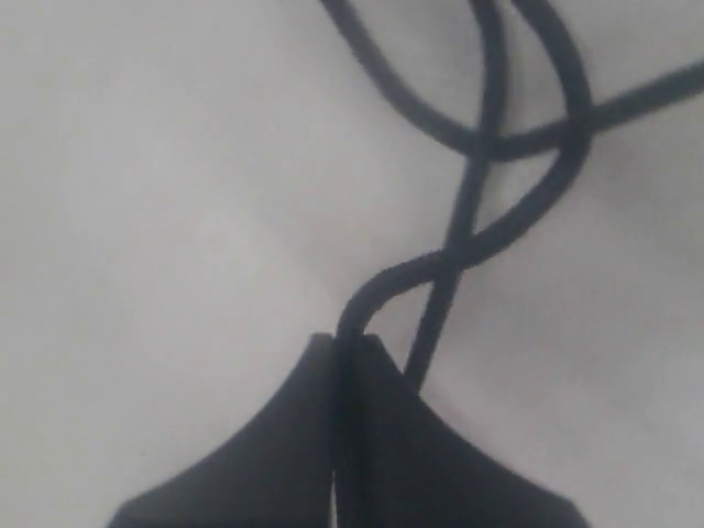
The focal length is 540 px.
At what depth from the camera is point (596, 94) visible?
154 millimetres

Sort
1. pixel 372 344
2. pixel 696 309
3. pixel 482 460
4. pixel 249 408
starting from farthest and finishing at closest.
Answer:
1. pixel 249 408
2. pixel 696 309
3. pixel 372 344
4. pixel 482 460

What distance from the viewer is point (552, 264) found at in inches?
6.55

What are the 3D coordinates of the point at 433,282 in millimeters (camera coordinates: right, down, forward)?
(28, 14, 181)

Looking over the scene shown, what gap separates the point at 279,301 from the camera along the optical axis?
0.212 metres

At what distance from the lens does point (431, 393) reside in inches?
7.47

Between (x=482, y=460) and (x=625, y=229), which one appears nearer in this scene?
(x=482, y=460)

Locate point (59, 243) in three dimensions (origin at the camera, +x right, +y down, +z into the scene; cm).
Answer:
(-14.0, 0.2, 26.3)

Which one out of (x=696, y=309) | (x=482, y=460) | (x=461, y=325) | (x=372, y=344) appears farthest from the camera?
(x=461, y=325)

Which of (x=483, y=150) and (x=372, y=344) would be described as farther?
(x=483, y=150)

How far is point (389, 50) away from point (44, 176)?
18.2 centimetres

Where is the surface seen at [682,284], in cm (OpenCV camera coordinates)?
(9.3, 1.2, 15.2)

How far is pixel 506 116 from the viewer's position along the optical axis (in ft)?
0.540

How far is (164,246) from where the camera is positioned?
0.235 m

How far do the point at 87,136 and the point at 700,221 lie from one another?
23.8 cm

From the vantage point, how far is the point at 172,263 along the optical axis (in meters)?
0.234

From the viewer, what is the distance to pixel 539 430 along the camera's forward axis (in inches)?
6.91

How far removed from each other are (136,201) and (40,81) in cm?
7.7

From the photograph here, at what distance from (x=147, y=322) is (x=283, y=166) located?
0.101 meters

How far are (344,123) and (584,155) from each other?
79 mm

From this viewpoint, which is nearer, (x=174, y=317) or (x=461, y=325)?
(x=461, y=325)

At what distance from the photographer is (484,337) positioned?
179mm

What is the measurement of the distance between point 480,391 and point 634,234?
0.228 ft
